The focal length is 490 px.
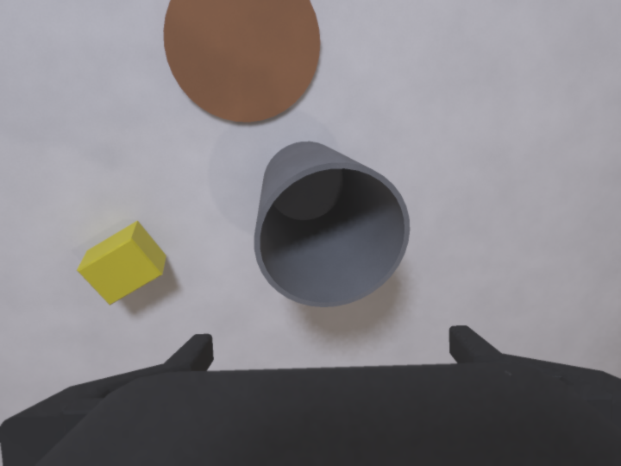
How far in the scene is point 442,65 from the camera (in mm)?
318

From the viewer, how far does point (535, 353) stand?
0.443 m

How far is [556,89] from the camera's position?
1.112ft

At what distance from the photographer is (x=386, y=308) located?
393mm

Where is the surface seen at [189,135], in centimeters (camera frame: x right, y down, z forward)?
(-7.7, -6.2, 30.8)

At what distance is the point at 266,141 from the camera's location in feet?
1.046

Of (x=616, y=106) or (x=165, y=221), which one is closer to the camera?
(x=165, y=221)

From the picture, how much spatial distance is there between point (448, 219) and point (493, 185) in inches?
1.61

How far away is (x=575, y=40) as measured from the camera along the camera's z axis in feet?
1.072

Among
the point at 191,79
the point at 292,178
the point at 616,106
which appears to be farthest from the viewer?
the point at 616,106

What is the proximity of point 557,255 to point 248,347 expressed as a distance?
262 millimetres

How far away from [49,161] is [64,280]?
0.084 meters

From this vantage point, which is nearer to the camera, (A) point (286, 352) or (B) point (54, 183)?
(B) point (54, 183)

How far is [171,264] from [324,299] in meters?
0.129

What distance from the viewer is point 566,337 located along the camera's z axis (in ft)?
1.449

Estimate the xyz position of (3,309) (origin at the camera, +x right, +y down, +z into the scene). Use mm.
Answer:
(-211, 53, 336)

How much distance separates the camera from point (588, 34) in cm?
32.6
